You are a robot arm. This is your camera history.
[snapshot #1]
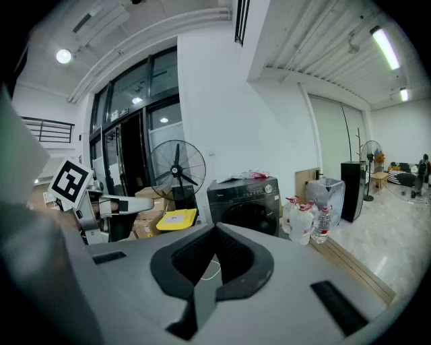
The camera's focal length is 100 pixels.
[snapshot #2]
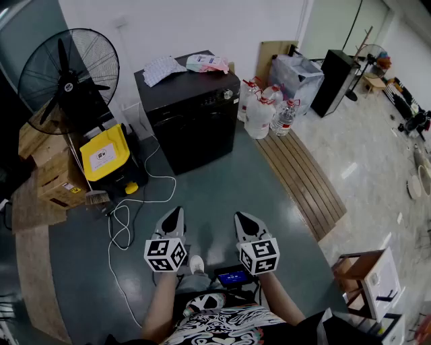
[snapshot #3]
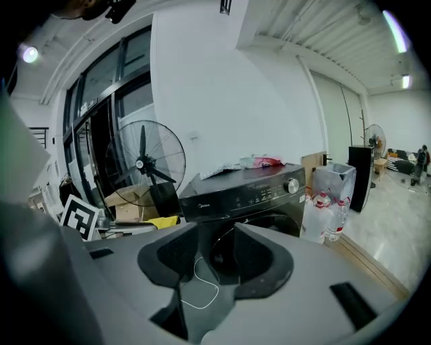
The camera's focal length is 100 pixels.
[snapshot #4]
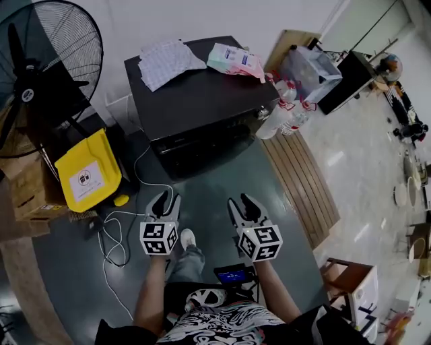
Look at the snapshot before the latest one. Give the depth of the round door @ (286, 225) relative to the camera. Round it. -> Somewhere near 41 cm.
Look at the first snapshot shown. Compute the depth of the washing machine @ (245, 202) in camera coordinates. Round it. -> The camera is 79 cm from the washing machine @ (245, 202).
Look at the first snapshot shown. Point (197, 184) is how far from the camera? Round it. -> It's about 134 cm away.
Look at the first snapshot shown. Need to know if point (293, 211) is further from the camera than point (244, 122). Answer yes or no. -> No.
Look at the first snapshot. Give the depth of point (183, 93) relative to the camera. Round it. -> Its depth is about 143 cm.
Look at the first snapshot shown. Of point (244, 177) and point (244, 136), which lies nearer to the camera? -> Point (244, 177) is nearer the lens.
